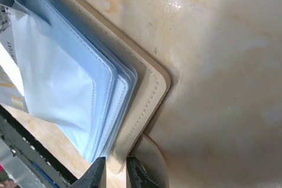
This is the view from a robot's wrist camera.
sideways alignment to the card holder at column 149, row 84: right by 14 mm
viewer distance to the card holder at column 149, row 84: 95 mm
